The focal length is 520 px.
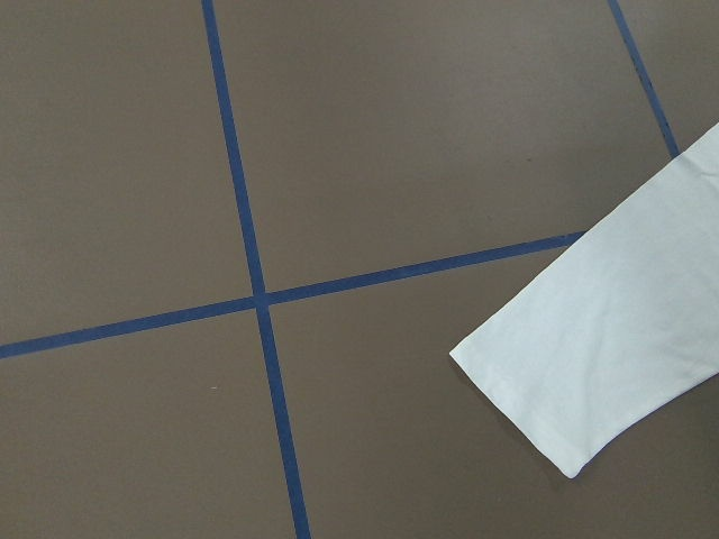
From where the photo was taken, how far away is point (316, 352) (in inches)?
16.13

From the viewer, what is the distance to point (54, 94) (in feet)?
1.46

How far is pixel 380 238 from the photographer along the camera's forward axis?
0.44 meters

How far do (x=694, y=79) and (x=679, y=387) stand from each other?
1.006 ft

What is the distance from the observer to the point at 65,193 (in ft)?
1.39

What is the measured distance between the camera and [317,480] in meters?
0.39

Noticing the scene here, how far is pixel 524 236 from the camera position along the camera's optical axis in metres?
0.45

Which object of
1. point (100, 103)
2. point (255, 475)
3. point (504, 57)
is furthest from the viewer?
point (504, 57)

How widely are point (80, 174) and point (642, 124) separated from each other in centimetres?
50.4

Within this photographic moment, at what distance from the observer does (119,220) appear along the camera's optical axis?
422 millimetres

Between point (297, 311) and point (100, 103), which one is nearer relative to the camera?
point (297, 311)

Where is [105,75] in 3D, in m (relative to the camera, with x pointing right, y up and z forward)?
(-0.222, 0.172, 0.454)

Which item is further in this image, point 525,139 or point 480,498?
point 525,139

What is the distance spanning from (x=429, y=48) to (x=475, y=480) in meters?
0.38

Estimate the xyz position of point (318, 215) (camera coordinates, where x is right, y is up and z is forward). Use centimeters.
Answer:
(-3.5, 4.8, 43.9)

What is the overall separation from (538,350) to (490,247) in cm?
9.4

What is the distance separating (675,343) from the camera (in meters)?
0.44

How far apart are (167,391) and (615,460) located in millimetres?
349

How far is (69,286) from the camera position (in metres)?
0.41

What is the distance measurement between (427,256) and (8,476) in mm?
351

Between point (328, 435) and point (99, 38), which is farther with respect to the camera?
point (99, 38)

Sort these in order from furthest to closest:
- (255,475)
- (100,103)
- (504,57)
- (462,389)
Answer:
(504,57) > (100,103) > (462,389) > (255,475)

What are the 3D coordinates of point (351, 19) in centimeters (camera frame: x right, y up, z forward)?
(-0.9, 23.9, 49.3)
